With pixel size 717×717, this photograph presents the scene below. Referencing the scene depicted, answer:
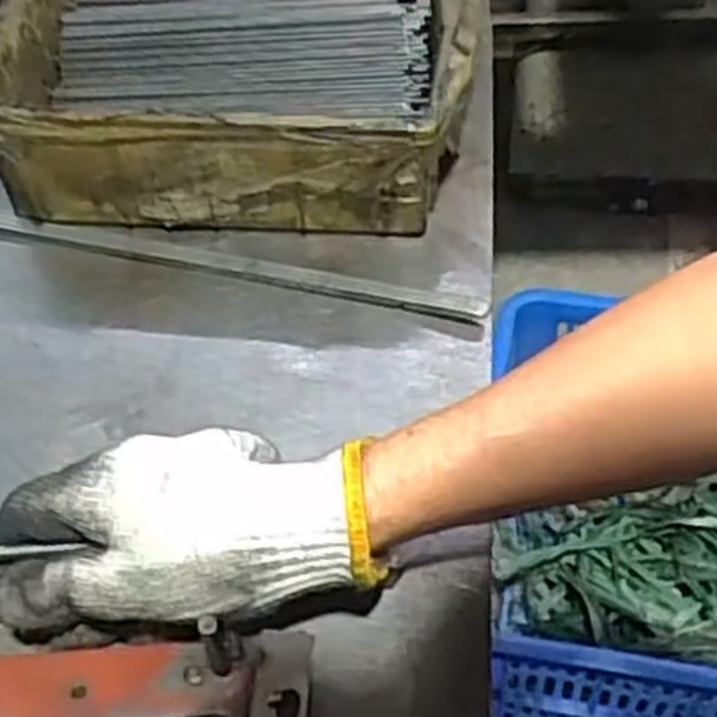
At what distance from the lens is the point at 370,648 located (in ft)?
1.287

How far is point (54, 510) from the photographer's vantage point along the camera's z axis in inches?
14.12

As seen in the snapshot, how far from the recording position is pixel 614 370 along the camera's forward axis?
35.7cm

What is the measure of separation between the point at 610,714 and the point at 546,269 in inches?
29.16

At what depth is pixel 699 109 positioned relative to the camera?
5.117 feet

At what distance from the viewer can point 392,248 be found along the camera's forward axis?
526 mm

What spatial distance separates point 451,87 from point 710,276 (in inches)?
7.23

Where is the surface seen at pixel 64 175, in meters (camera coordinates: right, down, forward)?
(-0.153, -0.095, 0.528)

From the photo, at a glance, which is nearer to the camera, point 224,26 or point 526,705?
point 224,26

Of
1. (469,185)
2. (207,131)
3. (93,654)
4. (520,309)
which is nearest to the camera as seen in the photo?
(93,654)

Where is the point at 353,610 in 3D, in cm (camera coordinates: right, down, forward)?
(-0.2, 10.0, 40.2)

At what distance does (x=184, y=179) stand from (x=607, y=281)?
103.4 centimetres

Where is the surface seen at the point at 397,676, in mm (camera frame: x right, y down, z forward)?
(15, 122, 386)

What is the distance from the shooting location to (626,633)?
1.061 metres

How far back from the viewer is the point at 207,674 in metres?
0.373

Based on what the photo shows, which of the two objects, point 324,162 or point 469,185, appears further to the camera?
point 469,185

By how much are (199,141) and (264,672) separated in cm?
25.9

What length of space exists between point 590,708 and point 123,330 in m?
0.587

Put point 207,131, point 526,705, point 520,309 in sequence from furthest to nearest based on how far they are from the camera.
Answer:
1. point 520,309
2. point 526,705
3. point 207,131

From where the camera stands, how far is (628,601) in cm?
107.5

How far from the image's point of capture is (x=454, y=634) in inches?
15.68

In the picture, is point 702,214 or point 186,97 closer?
point 186,97

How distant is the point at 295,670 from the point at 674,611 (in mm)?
802
